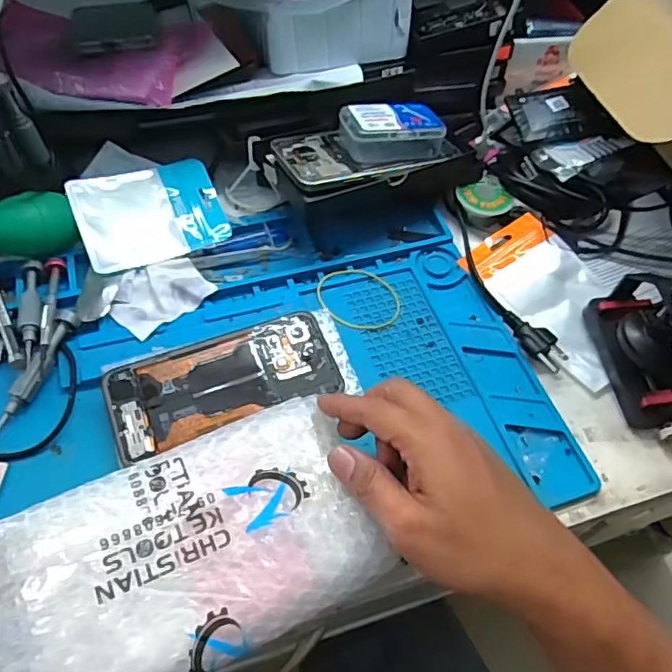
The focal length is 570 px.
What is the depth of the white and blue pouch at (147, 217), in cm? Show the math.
Edge pixels: (78, 230), (217, 197)
Actual size across the view ≈ 12.4 cm
Size in the image = √((217 − 78)² + (230 − 197)²) = 143 px
Distance = focal length × actual size / size in the image = 570 × 12.4 / 143 = 49.4 cm
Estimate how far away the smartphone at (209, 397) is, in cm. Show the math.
Edge pixels: (111, 419), (330, 347)
Actual size across the view ≈ 16.6 cm
Size in the image = √((330 − 111)² + (419 − 347)²) = 231 px
Distance = focal length × actual size / size in the image = 570 × 16.6 / 231 = 41.0 cm
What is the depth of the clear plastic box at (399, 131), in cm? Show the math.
Edge pixels: (339, 135), (446, 131)
Actual size across the view ≈ 9.4 cm
Size in the image = √((446 − 339)² + (135 − 131)²) = 107 px
Distance = focal length × actual size / size in the image = 570 × 9.4 / 107 = 50.1 cm
